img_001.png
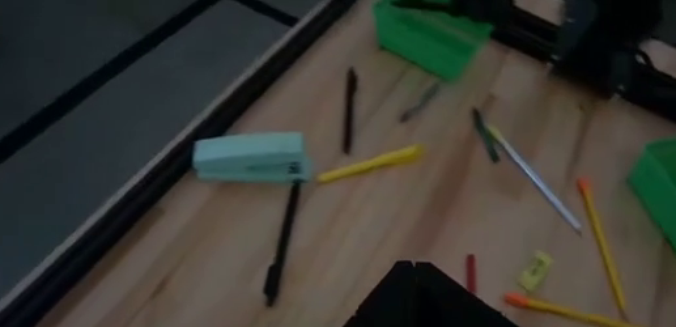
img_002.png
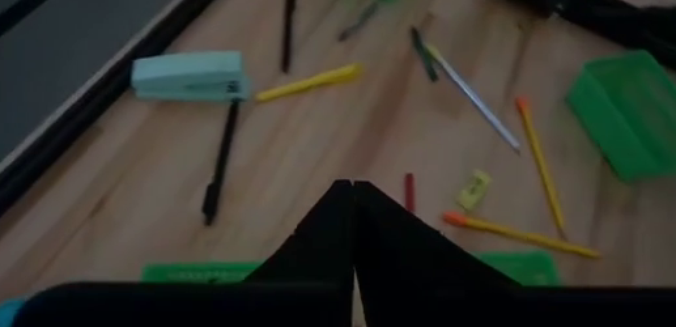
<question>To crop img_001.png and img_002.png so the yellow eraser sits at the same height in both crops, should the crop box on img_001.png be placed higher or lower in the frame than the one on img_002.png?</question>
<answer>Lower.</answer>
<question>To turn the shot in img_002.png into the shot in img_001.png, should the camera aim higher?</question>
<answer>Yes.</answer>
